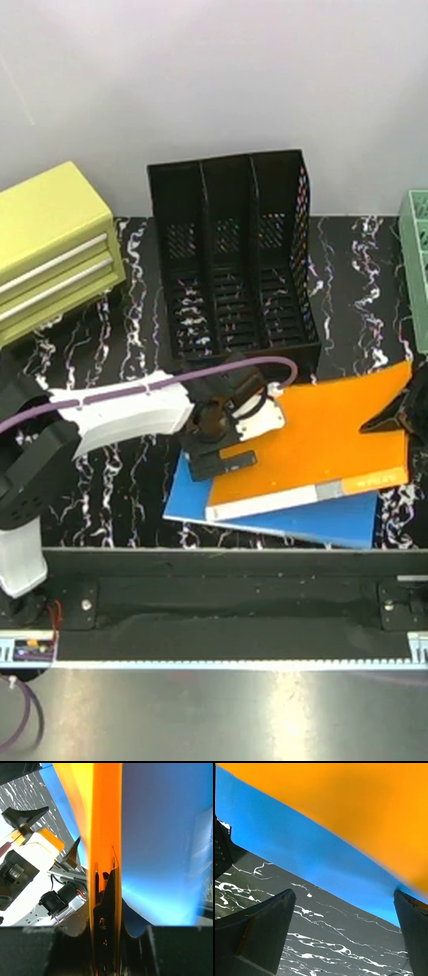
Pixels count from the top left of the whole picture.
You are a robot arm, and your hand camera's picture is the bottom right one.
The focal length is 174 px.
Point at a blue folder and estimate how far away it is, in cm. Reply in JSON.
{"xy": [316, 856], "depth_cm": 14.4}
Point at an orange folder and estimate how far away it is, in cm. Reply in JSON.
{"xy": [382, 816], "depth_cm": 11.2}
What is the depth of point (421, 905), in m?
0.108
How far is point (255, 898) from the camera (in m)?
0.209
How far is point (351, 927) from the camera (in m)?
0.205
